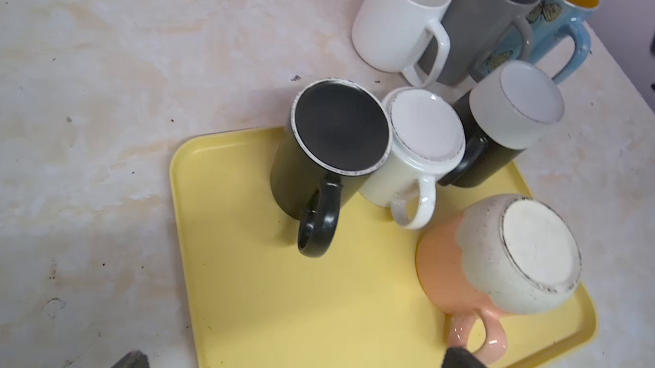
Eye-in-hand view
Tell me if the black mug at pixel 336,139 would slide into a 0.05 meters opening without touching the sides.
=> No
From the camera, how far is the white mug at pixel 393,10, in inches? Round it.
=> 13 inches
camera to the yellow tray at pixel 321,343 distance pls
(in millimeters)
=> 263 millimeters
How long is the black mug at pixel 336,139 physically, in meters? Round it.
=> 0.12 meters
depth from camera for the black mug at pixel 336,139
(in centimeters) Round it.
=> 23 centimeters
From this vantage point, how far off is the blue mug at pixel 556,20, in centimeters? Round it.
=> 35 centimeters
